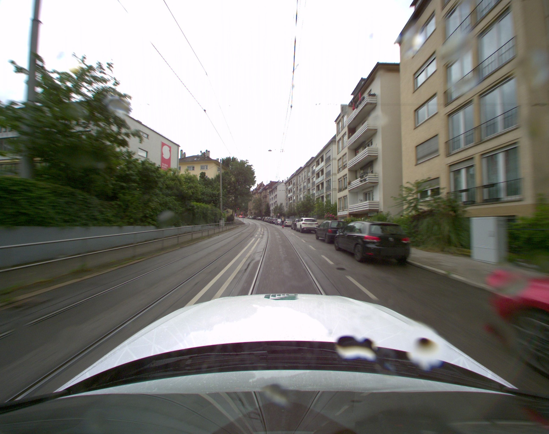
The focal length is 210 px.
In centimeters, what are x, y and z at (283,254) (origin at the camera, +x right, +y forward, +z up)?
(19, 828, -155)

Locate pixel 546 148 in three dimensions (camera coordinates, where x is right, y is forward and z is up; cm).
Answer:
(1009, 772, 250)

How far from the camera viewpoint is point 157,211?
13.6m

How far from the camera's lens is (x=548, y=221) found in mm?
6486

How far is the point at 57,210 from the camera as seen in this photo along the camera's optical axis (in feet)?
24.2

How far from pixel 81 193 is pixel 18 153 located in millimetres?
1997

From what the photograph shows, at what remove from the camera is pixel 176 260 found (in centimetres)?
747

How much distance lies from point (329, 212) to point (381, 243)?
2979cm

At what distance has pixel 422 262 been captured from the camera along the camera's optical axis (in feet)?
22.3

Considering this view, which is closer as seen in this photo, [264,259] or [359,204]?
[264,259]

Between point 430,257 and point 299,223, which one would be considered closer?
point 430,257

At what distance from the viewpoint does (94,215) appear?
8.86 m

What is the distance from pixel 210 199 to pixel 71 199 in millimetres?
19523

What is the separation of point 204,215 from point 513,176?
2409 centimetres

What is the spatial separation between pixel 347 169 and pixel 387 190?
7.26 m

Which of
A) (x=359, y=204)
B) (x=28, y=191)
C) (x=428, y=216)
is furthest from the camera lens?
(x=359, y=204)

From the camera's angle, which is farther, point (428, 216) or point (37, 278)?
point (428, 216)

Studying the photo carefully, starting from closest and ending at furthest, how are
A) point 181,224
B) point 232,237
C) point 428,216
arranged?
point 428,216, point 232,237, point 181,224

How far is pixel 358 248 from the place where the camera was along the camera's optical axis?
7442mm

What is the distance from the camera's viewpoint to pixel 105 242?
9.42 metres

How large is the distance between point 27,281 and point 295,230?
22060mm

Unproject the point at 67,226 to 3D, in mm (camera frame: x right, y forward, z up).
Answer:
(-7882, 7679, -400)

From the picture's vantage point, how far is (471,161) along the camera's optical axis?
10192 mm
